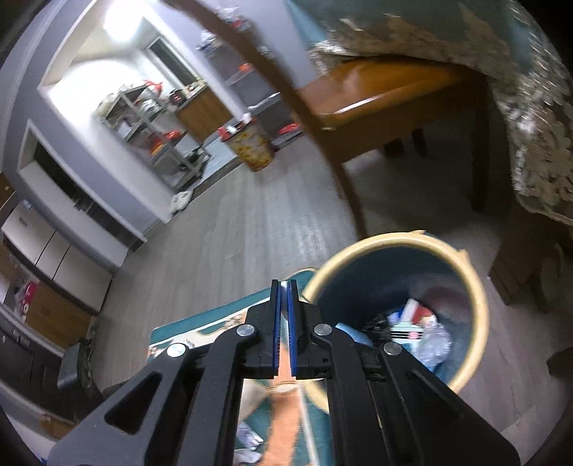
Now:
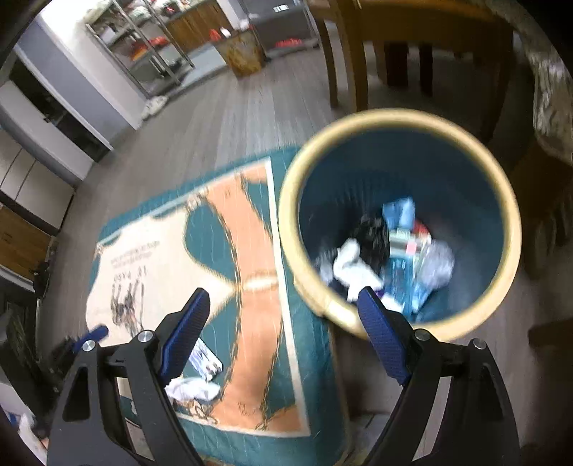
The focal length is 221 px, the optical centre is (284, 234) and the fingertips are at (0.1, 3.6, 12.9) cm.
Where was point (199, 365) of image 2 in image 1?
[245, 440]
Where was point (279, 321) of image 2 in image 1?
[299, 412]
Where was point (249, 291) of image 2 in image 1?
[277, 393]
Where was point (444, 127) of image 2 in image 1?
[424, 241]
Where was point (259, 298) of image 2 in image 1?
[285, 398]
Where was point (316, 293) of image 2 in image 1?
[319, 398]
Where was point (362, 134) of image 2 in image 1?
[359, 258]
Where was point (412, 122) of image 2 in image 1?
[396, 243]
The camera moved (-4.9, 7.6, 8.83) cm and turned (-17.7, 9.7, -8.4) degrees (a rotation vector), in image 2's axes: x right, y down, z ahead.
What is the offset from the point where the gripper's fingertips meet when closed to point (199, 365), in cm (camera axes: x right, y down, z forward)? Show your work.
In image 1: (245, 440)
Lens distortion: too large to triangulate
Depth by eye ≈ 20.4 cm
Right of the camera ≈ -9.5 cm
Down from the camera ≈ 14.7 cm
Offset = (right, down, depth) − fingertips = (-9.5, 14.7, 20.4) − (0.1, 3.6, 12.9) = (-9.6, 11.1, 7.5) cm
Between the fingers? no
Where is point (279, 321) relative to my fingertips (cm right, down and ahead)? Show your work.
In image 1: (299, 412)
Lens distortion: noticeable, but triangulation still works here
Corrected for the turn = (299, 412) rotated by (17.7, -9.7, 8.4) degrees = (244, 319)
Shift in x = 244 − 279 = -35 px
Pixels from centre = 244 − 284 = -40 px
Depth = (focal length × move right − pixels from centre × move ahead) ÷ shift = (221 × (-4.9) − (-40) × 8.83) ÷ (-35) = (-1082.9 − (-353.2)) ÷ (-35) = -729.7 ÷ (-35) = 20.8 cm
Right of the camera ≈ -0.5 cm
Down from the camera ≈ 8.6 cm
Offset = (right, down, depth) − fingertips = (-0.5, 8.6, 20.8) − (0.1, 3.6, 12.9) = (-0.6, 5.0, 7.9) cm
Between the fingers? no
